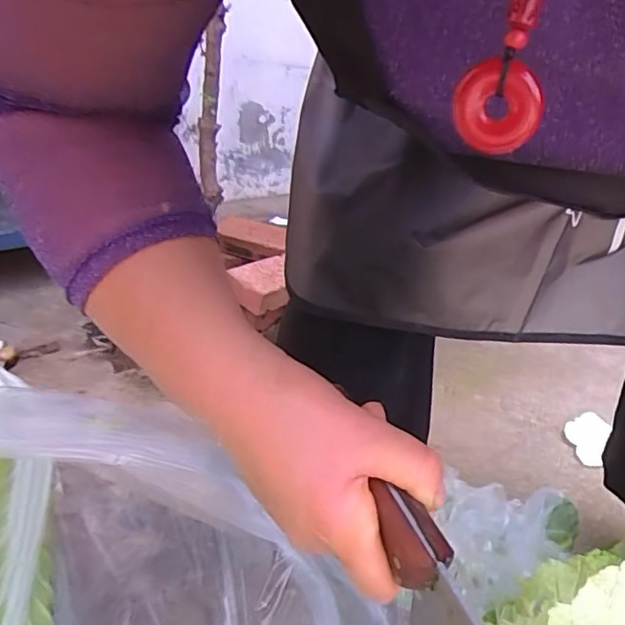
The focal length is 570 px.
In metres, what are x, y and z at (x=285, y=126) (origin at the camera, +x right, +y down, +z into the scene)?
(-0.089, -0.694, 2.158)

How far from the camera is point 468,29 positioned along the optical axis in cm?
21.8

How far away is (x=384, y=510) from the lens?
0.843 ft

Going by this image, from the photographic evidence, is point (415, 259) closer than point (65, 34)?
No

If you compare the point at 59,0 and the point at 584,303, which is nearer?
the point at 59,0

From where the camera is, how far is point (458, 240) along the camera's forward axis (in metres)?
0.448

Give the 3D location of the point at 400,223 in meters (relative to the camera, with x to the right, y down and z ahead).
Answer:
(0.072, -0.071, 0.447)

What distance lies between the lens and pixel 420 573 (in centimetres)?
23.3

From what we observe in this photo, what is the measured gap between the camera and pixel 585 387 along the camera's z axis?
116.1 centimetres

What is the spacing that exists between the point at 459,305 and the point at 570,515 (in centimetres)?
42.5

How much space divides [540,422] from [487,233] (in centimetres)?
69.5

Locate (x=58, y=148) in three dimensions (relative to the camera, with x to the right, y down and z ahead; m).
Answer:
(-0.126, -0.083, 0.308)

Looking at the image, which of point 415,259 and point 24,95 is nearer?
point 24,95

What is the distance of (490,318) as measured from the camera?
0.487 m

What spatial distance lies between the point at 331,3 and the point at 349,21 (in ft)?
0.034

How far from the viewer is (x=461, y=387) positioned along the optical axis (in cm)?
111.9

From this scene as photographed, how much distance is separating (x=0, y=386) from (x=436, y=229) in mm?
351

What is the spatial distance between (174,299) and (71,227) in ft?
0.217

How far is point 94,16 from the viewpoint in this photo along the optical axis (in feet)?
0.829

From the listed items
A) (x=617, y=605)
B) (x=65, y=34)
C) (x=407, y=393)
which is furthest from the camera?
(x=407, y=393)

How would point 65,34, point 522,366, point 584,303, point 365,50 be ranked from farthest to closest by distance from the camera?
point 522,366 → point 584,303 → point 65,34 → point 365,50

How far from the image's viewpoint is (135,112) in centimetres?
31.8

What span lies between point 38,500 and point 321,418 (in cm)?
28.6
